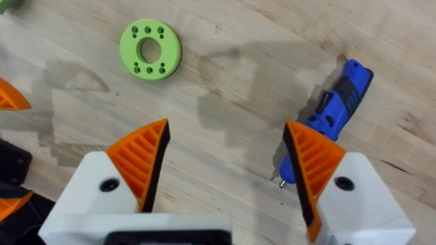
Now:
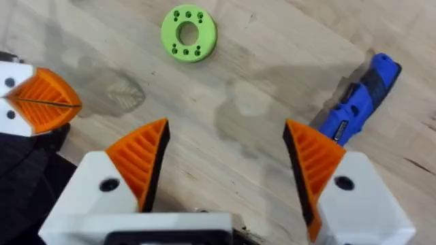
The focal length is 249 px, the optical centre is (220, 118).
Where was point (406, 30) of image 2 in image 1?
[376, 33]
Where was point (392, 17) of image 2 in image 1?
[361, 20]
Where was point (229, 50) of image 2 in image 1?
[197, 64]
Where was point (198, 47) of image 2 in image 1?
[162, 64]
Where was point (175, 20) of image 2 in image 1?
[134, 36]
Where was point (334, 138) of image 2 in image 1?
hidden
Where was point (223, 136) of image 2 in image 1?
[199, 154]
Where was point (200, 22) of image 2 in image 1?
[162, 37]
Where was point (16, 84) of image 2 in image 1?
out of view
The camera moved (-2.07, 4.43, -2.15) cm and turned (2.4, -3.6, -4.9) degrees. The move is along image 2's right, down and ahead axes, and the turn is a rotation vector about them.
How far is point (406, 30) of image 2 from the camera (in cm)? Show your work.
In image 1: (376, 33)
Lens distortion: small
With the camera's turn undone = (376, 33) rotated by (-2.4, 3.6, 4.9) degrees = (403, 56)
Disparity in y = 56 - 30 = 26 px
Pixels from centre = 56 - 118 = -62 px
Depth = (focal length * move down - pixels from centre * move ahead) / disparity = (249 * 4.43 - (-62) * (-2.15)) / 26 = (1103.07 - 133.3) / 26 = 969.77 / 26 = 37.3 cm
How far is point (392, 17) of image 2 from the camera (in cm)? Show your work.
In image 1: (361, 20)
Lens distortion: small
With the camera's turn undone = (361, 20) rotated by (-2.4, 3.6, 4.9) degrees = (388, 42)
Disparity in y = 42 - 17 = 25 px
Pixels from centre = 42 - 118 = -76 px
Depth = (focal length * move down - pixels from centre * move ahead) / disparity = (249 * 4.43 - (-76) * (-2.15)) / 25 = (1103.07 - 163.4) / 25 = 939.67 / 25 = 37.6 cm
